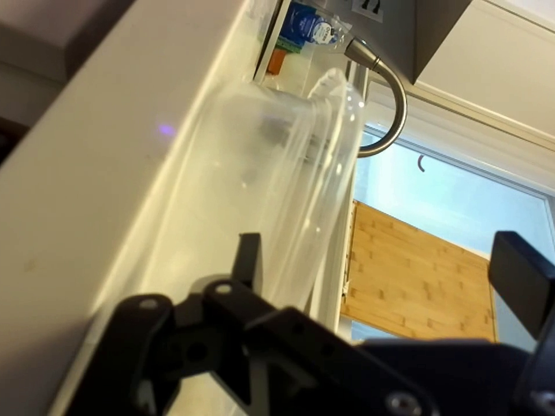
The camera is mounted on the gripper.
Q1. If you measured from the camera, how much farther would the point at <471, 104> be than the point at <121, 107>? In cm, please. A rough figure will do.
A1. 118 cm, approximately.

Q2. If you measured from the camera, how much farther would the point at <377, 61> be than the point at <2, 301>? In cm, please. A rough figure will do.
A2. 84 cm, approximately.

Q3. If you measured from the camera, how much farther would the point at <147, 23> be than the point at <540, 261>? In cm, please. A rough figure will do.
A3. 4 cm, approximately.

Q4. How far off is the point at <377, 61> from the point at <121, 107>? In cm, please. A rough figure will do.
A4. Just about 90 cm.

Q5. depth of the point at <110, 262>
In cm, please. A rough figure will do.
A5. Looks like 11 cm.

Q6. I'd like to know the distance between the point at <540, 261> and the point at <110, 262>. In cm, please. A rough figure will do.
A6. Roughly 13 cm.

